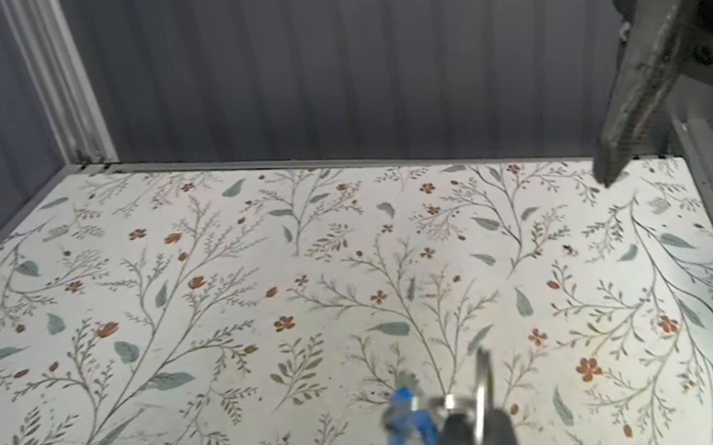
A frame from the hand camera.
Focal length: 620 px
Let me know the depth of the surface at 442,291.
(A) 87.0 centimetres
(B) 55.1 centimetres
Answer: B
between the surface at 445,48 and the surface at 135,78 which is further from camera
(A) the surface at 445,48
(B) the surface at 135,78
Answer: B
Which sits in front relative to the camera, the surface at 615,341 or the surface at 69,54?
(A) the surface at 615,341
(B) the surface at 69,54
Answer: A
